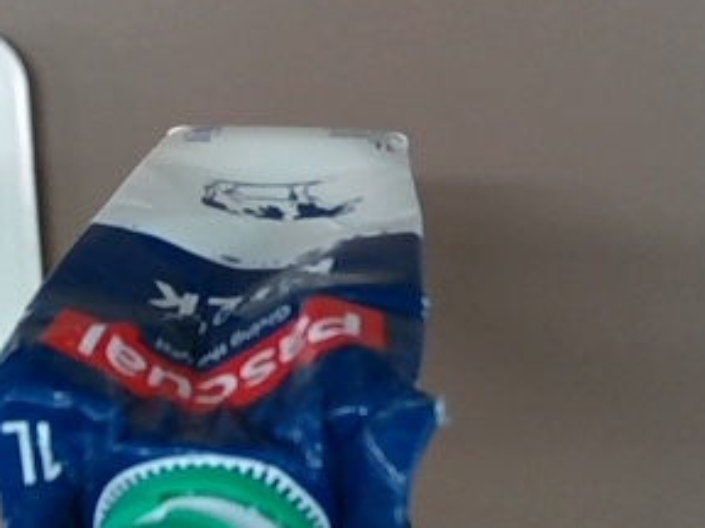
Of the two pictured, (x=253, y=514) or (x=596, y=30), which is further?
(x=596, y=30)

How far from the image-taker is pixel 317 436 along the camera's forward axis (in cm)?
11.7

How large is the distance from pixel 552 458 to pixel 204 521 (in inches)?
18.71

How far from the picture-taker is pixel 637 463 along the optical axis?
566 mm

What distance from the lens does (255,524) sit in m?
0.113

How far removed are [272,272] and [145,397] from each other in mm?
54

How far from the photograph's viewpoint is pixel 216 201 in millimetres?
216

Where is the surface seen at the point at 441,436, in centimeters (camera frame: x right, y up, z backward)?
(5.0, -9.8, -55.2)

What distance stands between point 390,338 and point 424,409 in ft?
0.066

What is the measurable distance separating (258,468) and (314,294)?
0.040 metres

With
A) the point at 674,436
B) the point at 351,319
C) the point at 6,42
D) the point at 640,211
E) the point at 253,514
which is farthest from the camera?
the point at 674,436

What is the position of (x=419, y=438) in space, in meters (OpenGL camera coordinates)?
(0.008, -0.021, -0.119)

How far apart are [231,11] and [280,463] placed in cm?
40.3

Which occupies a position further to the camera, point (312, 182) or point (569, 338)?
point (569, 338)

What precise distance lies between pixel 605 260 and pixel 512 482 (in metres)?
0.140

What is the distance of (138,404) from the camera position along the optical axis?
0.124m

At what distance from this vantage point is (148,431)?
119 mm

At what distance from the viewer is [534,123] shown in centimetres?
51.1

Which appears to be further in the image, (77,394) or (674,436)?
(674,436)

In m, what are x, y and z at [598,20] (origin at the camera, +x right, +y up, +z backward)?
(0.129, 0.129, -0.500)

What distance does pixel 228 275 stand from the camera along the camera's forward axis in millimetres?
176

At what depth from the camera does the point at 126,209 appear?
20.8 centimetres

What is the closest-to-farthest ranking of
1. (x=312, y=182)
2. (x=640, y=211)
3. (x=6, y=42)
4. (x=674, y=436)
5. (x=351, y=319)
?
(x=351, y=319), (x=312, y=182), (x=6, y=42), (x=640, y=211), (x=674, y=436)
